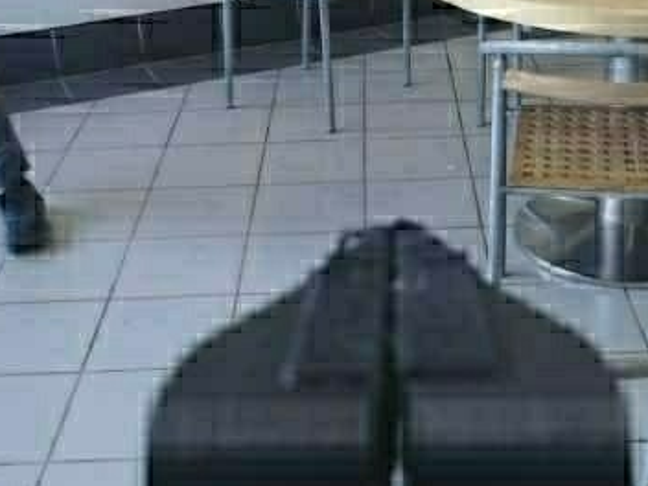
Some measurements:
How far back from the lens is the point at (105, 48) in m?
3.54 m
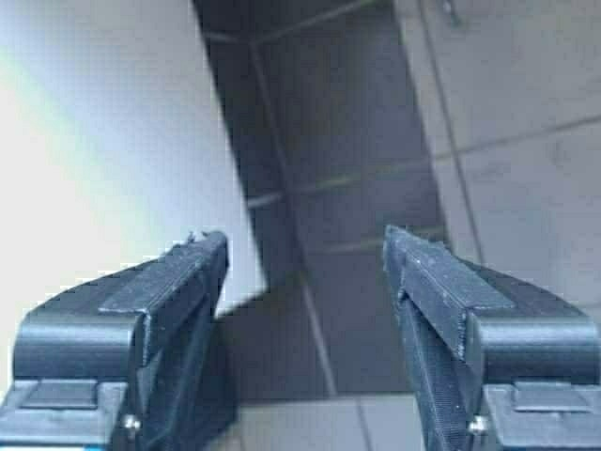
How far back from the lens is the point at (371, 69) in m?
1.08 m
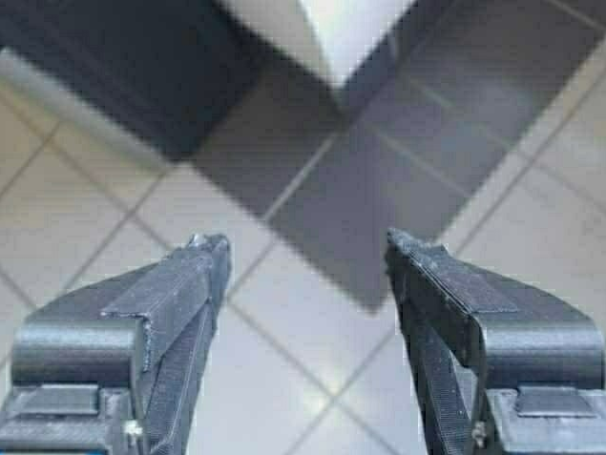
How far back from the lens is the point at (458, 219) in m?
1.21 m
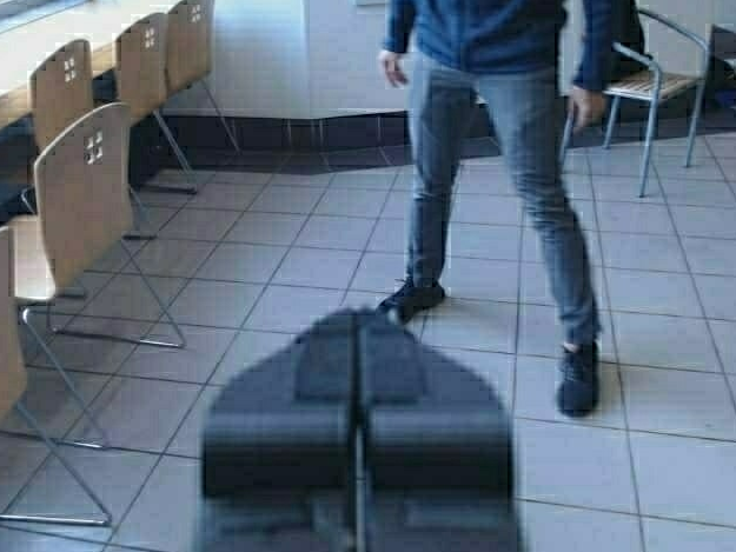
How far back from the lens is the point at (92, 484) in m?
1.74 m
